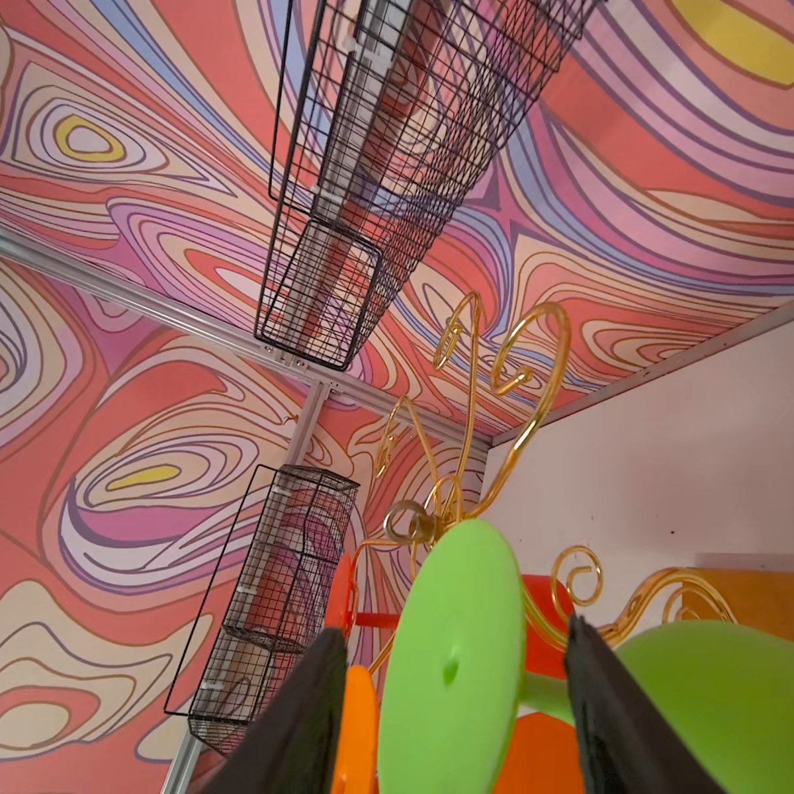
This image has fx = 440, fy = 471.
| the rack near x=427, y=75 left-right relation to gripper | Left. |
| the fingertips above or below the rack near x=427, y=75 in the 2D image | Below. |
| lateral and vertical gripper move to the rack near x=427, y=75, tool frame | Left: 23mm, up: 144mm. |
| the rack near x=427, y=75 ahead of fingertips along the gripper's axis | 365mm. |
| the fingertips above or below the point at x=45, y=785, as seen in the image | Above. |
